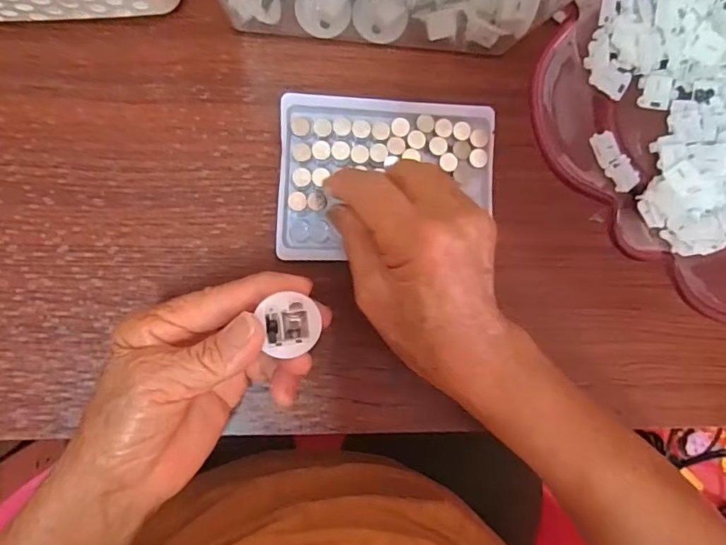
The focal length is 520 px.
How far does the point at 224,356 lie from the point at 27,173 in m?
0.171

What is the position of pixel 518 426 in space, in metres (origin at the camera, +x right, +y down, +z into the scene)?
(0.073, 0.073, 0.245)

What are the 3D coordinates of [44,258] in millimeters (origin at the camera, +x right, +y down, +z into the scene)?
(-184, -8, 299)

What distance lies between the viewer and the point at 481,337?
0.243 m

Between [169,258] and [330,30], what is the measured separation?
6.58 inches

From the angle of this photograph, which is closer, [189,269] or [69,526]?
[69,526]

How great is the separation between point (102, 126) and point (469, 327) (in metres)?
0.239

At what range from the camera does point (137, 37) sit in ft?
1.005

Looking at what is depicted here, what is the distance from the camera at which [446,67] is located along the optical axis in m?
0.331

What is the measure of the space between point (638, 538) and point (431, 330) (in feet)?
0.475

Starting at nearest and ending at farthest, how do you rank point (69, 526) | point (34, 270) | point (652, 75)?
1. point (69, 526)
2. point (34, 270)
3. point (652, 75)

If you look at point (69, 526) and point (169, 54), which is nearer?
point (69, 526)

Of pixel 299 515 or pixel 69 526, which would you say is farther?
pixel 299 515

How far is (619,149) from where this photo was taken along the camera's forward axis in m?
0.328

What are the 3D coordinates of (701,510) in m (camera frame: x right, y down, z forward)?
(0.172, 0.121, 0.263)

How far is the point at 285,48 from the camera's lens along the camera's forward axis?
0.322 metres

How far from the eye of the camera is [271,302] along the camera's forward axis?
247mm

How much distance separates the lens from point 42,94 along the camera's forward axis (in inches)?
11.78

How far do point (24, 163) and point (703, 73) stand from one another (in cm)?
41.2

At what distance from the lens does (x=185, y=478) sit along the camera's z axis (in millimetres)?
262

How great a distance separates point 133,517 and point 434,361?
0.162m

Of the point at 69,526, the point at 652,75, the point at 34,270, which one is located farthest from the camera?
the point at 652,75

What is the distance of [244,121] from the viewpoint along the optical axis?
1.059 feet
